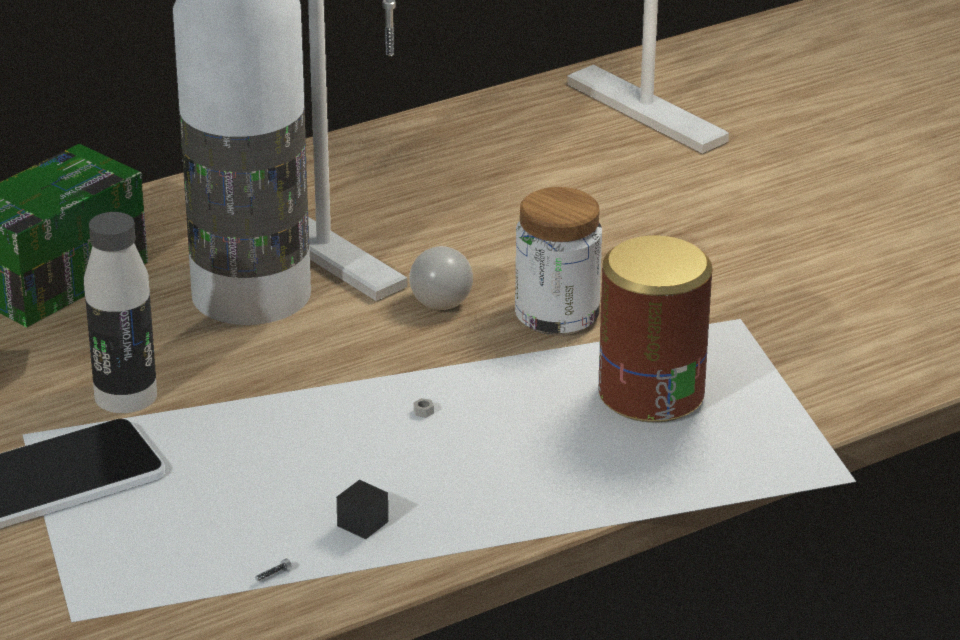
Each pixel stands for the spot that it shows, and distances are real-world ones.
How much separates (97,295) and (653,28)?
58.7 cm

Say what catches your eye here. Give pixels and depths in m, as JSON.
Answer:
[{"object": "can", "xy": [654, 328], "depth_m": 1.740}, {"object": "box", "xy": [59, 228], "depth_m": 1.874}]

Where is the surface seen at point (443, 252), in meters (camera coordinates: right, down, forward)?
(-0.026, -0.049, 1.887)

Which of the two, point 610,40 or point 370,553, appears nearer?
point 370,553

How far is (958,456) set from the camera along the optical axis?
2.902m

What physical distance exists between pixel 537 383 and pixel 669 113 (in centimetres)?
39.8

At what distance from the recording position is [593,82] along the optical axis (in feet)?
7.177

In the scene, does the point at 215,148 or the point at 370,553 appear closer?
the point at 370,553

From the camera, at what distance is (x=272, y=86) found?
5.887 ft

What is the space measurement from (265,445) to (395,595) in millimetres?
185

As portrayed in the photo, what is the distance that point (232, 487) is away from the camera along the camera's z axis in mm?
1721

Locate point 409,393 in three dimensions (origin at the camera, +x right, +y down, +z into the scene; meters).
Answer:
(-0.049, 0.051, 1.815)

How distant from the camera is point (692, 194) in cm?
205.3

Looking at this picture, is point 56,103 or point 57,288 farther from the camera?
point 56,103

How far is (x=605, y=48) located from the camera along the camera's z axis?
3.749m

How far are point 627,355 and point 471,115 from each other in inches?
18.13

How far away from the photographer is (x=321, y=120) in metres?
1.907

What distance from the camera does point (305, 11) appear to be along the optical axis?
12.623ft
